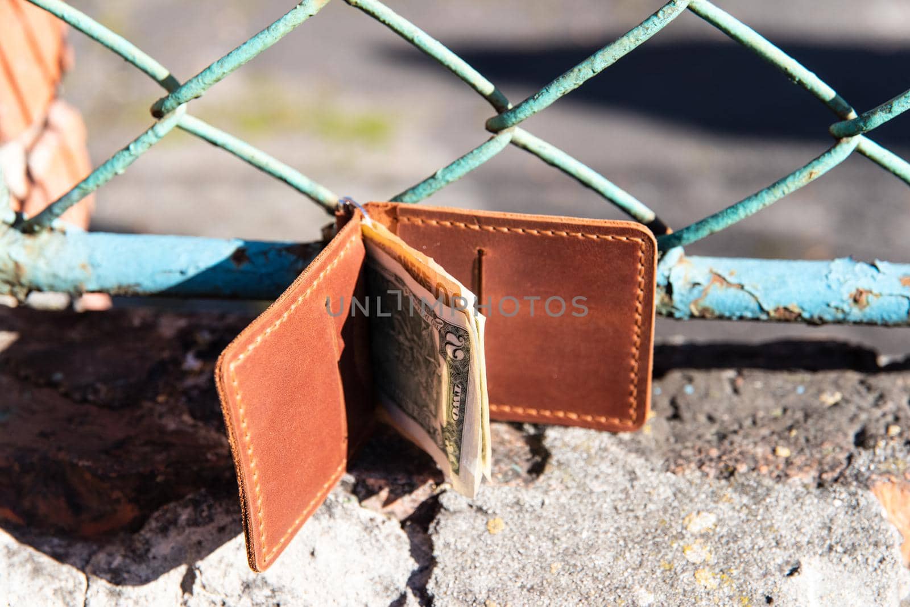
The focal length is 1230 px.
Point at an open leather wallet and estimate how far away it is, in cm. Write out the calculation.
Position in the image: (525, 348)
Edge pixels: (227, 424), (653, 265)
Size in the image = sqrt((653 - 227)^2 + (424 - 265)^2) = 455 px
Actual size ≈ 15.8 cm
Distance = focal length * actual size / size in the image = 1230 * 15.8 / 455 = 42.7 cm
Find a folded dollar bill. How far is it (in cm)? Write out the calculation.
Position in the image: (427, 357)
Edge pixels: (383, 226), (471, 496)
Size in the image = sqrt((471 - 383)^2 + (496 - 226)^2) = 284 px
Actual size ≈ 9.7 cm
Distance = focal length * actual size / size in the image = 1230 * 9.7 / 284 = 42.0 cm
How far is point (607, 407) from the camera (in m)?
0.457
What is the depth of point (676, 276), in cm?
45.1
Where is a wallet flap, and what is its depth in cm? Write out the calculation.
Position in the image: (298, 395)
Edge pixels: (257, 570), (355, 218)
Size in the image = sqrt((355 - 257)^2 + (570 - 218)^2) = 365 px
Actual size ≈ 12.0 cm
Distance = focal length * actual size / size in the image = 1230 * 12.0 / 365 = 40.4 cm
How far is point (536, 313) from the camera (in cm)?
44.1
